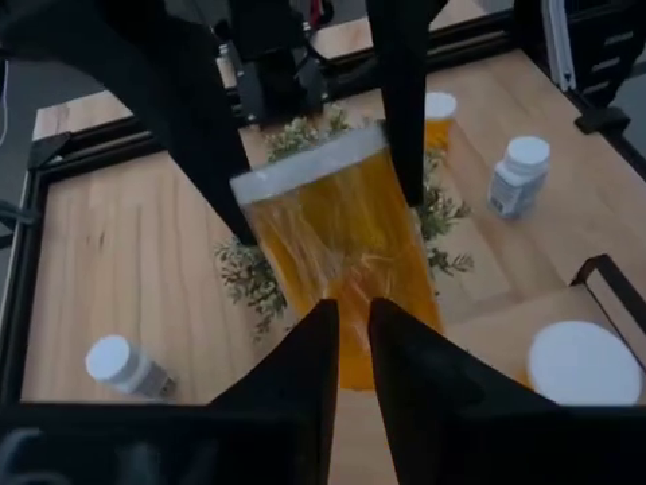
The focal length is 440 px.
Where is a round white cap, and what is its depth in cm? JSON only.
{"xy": [583, 365], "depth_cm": 19.7}
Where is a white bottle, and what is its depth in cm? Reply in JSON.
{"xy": [524, 167], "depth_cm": 43.6}
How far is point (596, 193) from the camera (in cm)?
49.9
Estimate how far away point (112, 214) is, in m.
0.575
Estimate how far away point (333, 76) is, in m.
0.655
